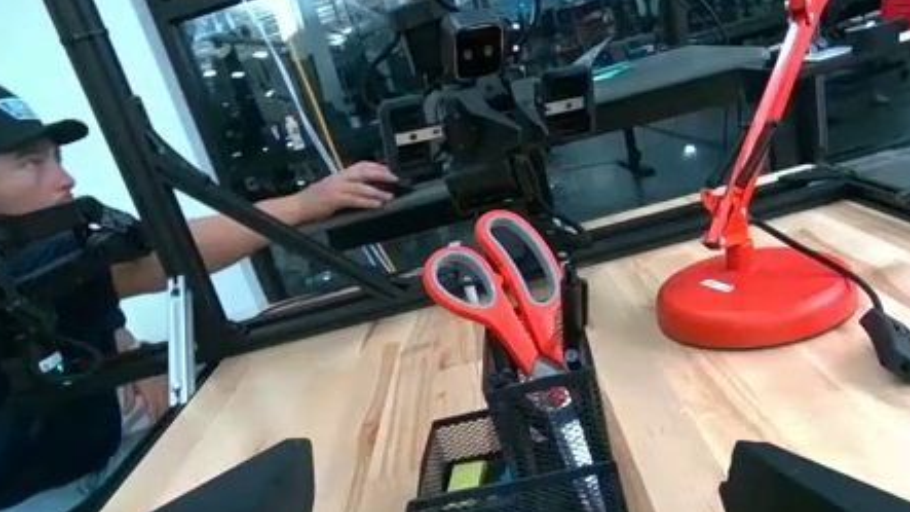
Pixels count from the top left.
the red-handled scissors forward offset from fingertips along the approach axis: 26.6 cm.
